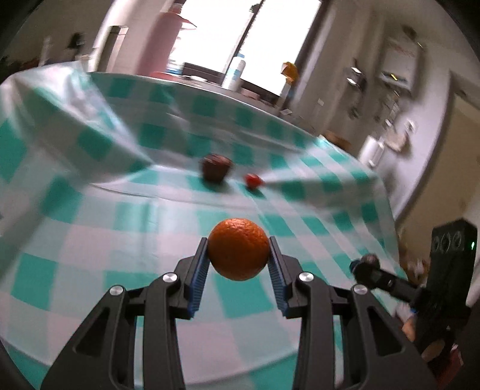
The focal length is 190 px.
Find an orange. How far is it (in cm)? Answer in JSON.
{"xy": [237, 248], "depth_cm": 9.6}
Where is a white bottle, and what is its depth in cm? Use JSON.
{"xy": [232, 82], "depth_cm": 95.6}
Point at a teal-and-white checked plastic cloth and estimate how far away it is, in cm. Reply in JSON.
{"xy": [105, 199], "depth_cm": 20.7}
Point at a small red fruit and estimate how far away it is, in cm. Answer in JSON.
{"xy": [254, 182], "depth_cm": 39.9}
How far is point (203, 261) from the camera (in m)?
0.095
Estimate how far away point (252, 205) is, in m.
0.349
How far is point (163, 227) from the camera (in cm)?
21.6
